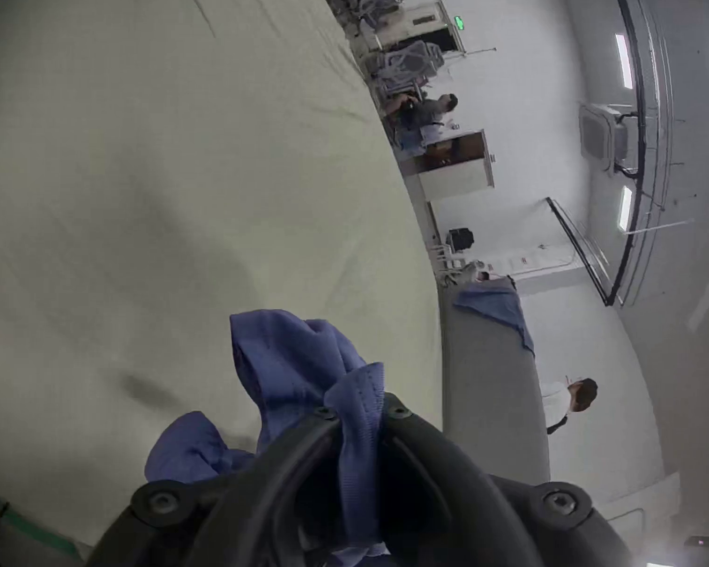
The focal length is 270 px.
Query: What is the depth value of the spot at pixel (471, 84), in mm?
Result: Looks like 4920 mm.
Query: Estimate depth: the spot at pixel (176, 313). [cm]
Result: Estimated at 18.6 cm.
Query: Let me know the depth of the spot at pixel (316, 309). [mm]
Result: Estimated at 381 mm.
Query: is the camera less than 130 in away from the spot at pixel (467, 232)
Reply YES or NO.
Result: NO
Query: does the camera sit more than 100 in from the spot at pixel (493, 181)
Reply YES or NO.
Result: YES
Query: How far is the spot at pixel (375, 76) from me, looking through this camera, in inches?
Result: Around 118.8 in.
